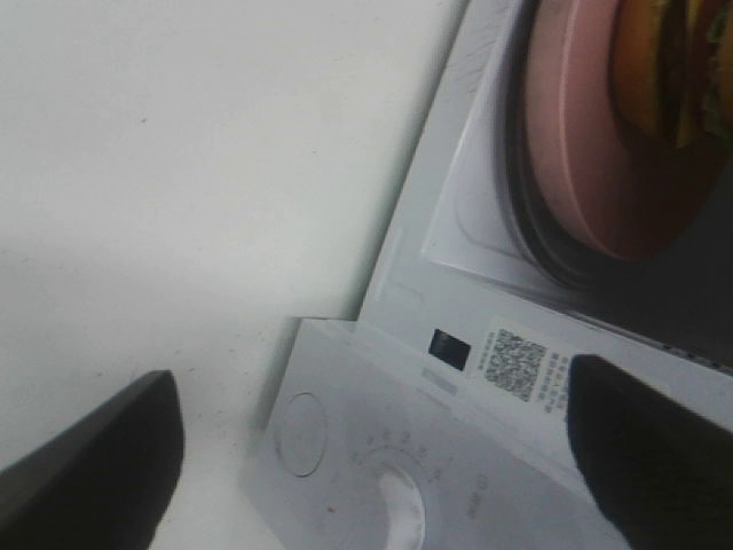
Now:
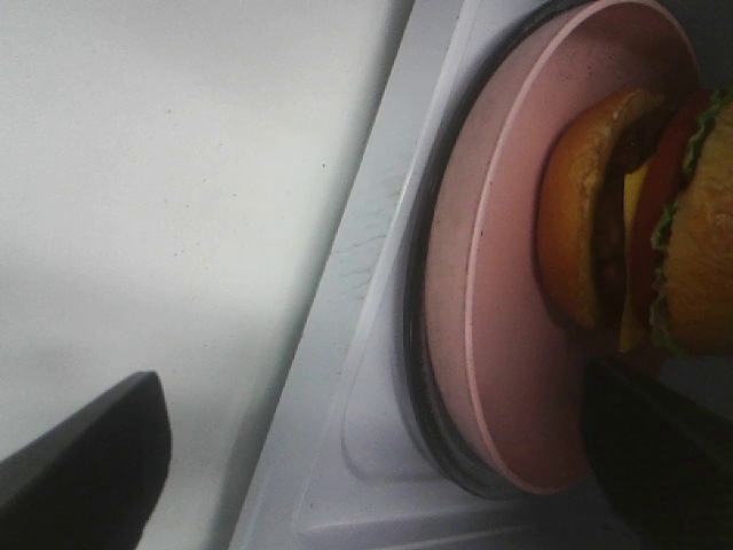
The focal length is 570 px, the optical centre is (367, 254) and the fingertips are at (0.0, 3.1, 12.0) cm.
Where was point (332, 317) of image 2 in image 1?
[449, 112]
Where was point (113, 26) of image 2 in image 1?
out of view
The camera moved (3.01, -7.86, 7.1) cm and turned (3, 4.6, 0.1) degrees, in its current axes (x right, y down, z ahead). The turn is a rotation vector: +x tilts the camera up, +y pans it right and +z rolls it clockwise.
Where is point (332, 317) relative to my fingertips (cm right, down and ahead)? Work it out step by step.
Same point in image 1: (449, 112)
Lens distortion: small
Without the rotation = (449, 112) rotated by (-3, -4.6, -0.1) degrees = (402, 144)
Shift in y = 144 - 317 = -173 px
Pixels from centre = 144 - 254 = -110 px
Depth = (focal length * move down - pixels from centre * move ahead) / shift = (570 * (-7.86) - (-110) * 7.1) / (-173) = (-4480.2 - (-781)) / (-173) = -3699.2 / (-173) = 21.4 cm
Right of the camera = (x - centre x) * depth / focal length = (332 - 367) * 21.4 / 570 = -1.3 cm
Down from the camera = (y - centre y) * depth / focal length = (317 - 254) * 21.4 / 570 = 2.4 cm
From the fingertips = (right, down, depth) - fingertips = (-1.3, 2.4, 21.4) - (0.0, 3.1, 12.0) = (-1.3, -0.7, 9.4) cm
If I closed now, would that point be between the fingertips? no
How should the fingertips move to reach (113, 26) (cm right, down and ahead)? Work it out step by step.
Same point in image 1: out of view, so can't triangulate
Depth by eye ≈ 17.6 cm
Right of the camera ≈ -7.7 cm
Down from the camera ≈ -6.9 cm
From the fingertips = (right, down, depth) - fingertips = (-7.7, -6.9, 17.6) - (0.0, 3.1, 12.0) = (-7.7, -10.0, 5.6) cm
If I closed now, would that point be between the fingertips? no
